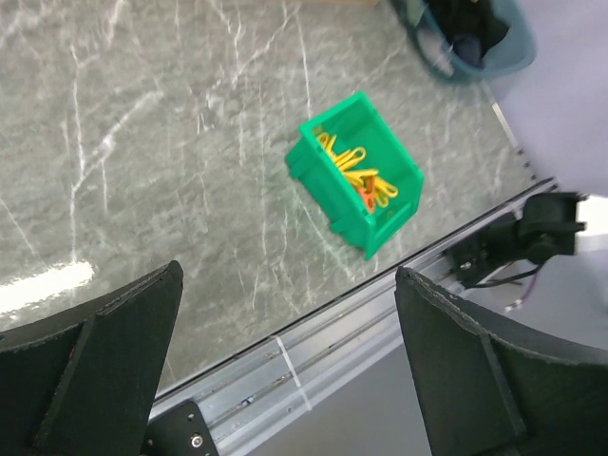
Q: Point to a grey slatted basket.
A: I can't spot any grey slatted basket.
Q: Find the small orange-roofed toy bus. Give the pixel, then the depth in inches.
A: I don't see any small orange-roofed toy bus in this image.
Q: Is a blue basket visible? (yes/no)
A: yes
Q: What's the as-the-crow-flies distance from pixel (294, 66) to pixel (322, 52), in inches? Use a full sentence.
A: The distance of pixel (294, 66) from pixel (322, 52) is about 2.6 inches.
